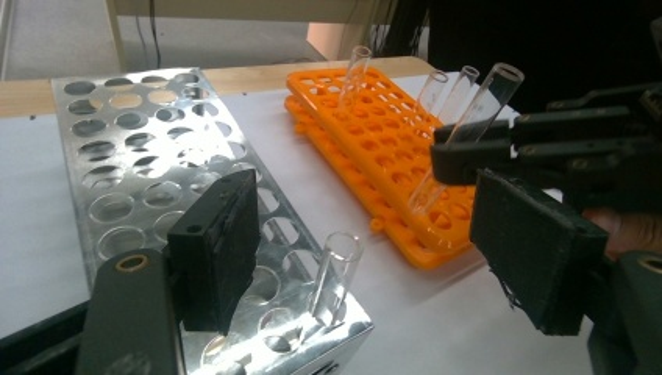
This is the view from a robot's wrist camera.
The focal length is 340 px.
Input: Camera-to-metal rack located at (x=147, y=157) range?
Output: Somewhere near 195 mm.
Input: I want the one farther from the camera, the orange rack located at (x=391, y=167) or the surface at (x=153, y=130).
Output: the orange rack located at (x=391, y=167)
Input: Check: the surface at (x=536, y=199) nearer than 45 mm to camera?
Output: No
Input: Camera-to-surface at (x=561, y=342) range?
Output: Looks like 250 mm.
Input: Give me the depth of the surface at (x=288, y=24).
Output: It's 2493 mm away.
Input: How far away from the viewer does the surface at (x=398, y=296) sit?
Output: It's 251 mm away.
